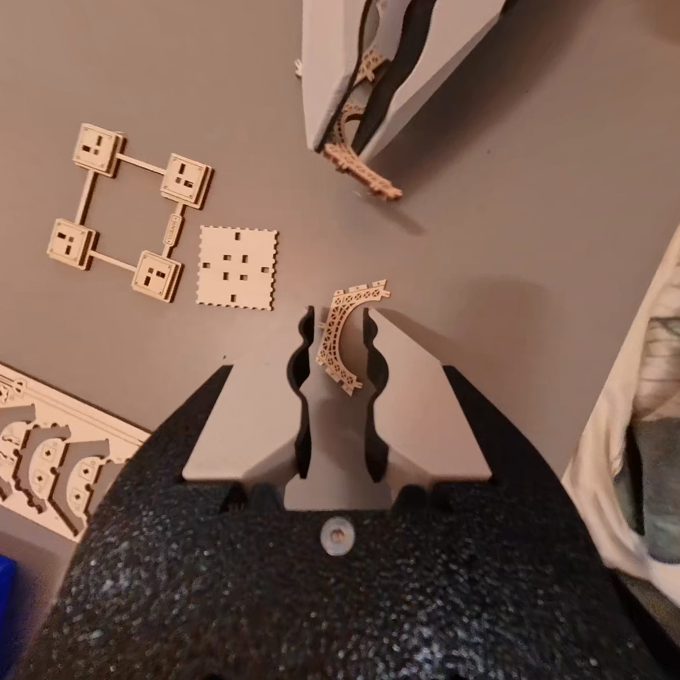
**How far does the spot at (181,462) lie from the point of view of this shot? [cm] Round it. Don't use digits.**
Seven centimetres.

**ok so the spot at (543,568) and the spot at (240,267), which one is further away from the camera in this shot**
The spot at (240,267).

**What is the depth value of the spot at (8,7)? [cm] Round it. Don't use digits.**
Seventeen centimetres.

**What is the distance between the camera and the spot at (294,165)? [cm] Round it. Don't use digits.**
Sixteen centimetres.

**Which is nearer to the camera, would you say: the spot at (633,163) or the spot at (19,173)?**
The spot at (633,163).

**What's the as-the-crow-flies distance from the spot at (633,163) to the spot at (294,165)? [cm] Round it. Don't use digits.**
Eighteen centimetres.

